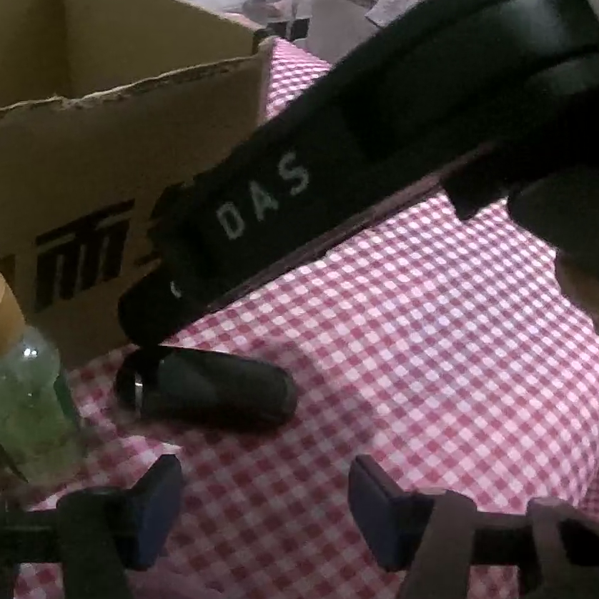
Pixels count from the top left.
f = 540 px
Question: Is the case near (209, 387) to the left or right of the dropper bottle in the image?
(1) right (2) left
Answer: (1)

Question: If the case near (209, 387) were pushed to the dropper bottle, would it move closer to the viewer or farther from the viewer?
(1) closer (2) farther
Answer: (1)

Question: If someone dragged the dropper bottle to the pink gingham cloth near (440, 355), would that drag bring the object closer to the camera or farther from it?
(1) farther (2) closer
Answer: (1)

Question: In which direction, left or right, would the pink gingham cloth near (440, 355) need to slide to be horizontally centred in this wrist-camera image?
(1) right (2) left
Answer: (2)

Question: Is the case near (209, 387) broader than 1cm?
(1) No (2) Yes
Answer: (2)

